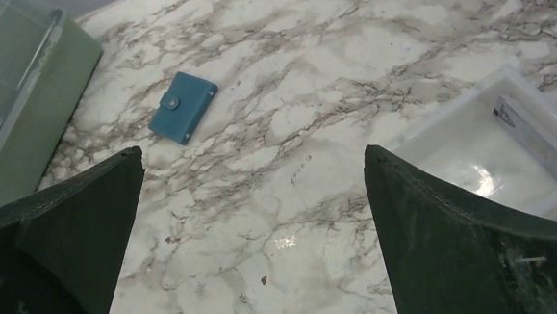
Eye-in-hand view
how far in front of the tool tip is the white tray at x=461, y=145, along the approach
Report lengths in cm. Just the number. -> 15
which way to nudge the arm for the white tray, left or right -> right
